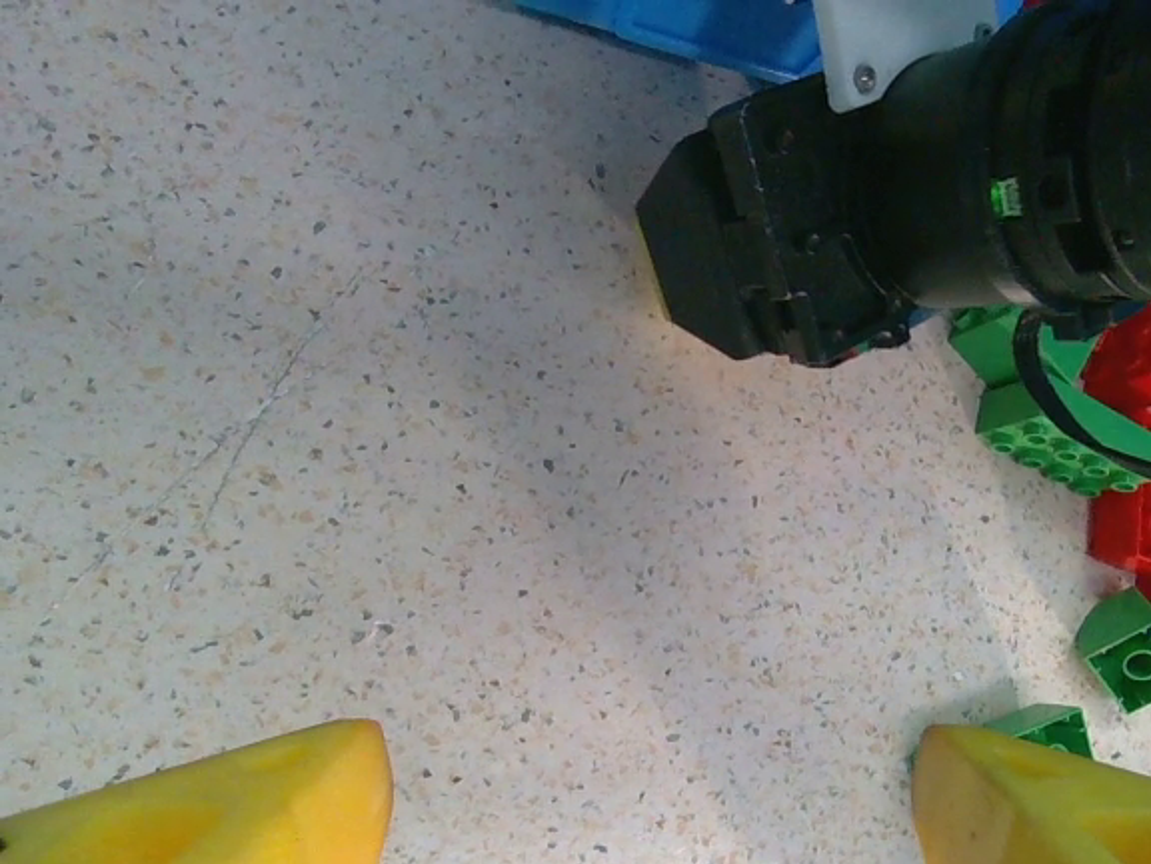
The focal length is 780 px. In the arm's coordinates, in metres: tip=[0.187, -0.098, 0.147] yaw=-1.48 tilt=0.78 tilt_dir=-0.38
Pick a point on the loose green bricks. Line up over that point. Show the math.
Loose green bricks: pixel (1040, 433)
Spot straight below the gripper: (450, 692)
Error right in the picture ≈ 0.207 m
Error up in the picture ≈ 0.091 m
Picture right, in the arm's axes = (cos(yaw), sin(yaw)) = (cos(-1.48), sin(-1.48)) = (0.091, -0.996)
Picture up, in the arm's axes = (-sin(yaw), cos(yaw)) = (0.996, 0.091)
Move = error right · picture right + error up · picture up = 0.207 · (0.091, -0.996) + 0.091 · (0.996, 0.091) = (0.109, -0.198) m
Target = tip + move = (0.187, -0.098) + (0.109, -0.198) = (0.296, -0.296) m
Distance to move = √(0.109² + (-0.198)²) = 0.226 m
Lined up before the move (within 0.02 m)? 0.226 ≥ 0.02, so no
